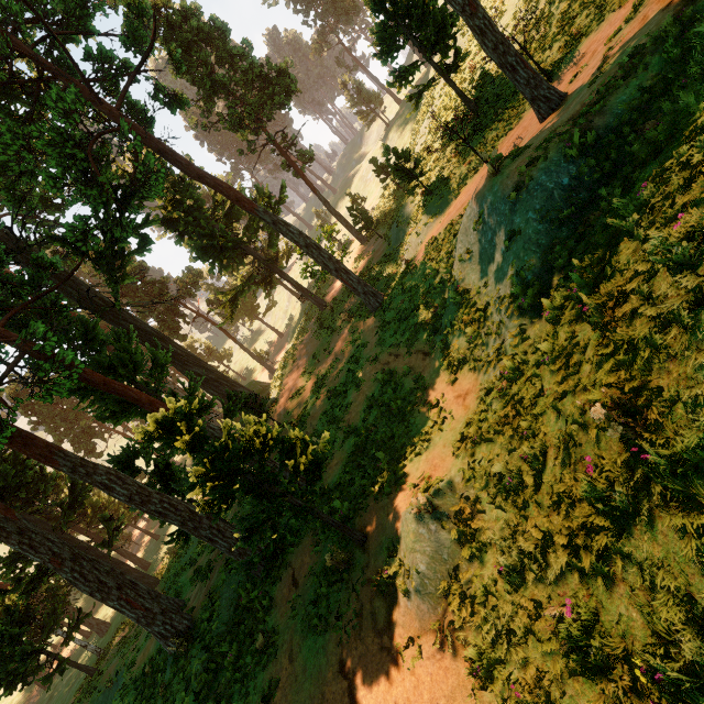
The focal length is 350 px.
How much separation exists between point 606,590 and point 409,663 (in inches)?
163

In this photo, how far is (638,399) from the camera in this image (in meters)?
3.89

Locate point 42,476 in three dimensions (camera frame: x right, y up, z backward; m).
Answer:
(-22.13, -8.92, -25.16)

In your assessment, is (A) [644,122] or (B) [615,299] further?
(A) [644,122]

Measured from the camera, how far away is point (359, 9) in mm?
47156

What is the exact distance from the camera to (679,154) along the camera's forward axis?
416cm

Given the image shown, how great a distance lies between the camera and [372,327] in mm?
19859

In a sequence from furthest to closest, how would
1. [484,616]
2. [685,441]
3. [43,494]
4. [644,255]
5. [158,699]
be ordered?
[43,494] → [158,699] → [484,616] → [644,255] → [685,441]

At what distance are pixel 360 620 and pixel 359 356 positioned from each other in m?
12.3

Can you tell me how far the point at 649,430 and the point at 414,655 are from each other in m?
5.94

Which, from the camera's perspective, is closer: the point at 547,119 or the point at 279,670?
the point at 279,670

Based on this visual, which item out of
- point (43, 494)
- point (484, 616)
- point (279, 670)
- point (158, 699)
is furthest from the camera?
point (43, 494)

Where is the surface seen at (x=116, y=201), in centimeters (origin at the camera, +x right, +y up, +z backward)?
(-1081, 688, -1612)

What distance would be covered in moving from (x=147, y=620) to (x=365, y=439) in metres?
9.70

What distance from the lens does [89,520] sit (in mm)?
31453

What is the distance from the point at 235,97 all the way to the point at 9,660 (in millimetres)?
40225

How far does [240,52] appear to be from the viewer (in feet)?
88.2

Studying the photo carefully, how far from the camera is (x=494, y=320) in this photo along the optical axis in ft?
30.3

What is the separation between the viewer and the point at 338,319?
26.1m

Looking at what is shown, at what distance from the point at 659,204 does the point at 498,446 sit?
4.79 m

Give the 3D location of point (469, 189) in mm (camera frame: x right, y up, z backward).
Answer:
(5367, 7433, -16125)

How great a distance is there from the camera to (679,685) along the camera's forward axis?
326 cm

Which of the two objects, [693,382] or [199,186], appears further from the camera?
[199,186]
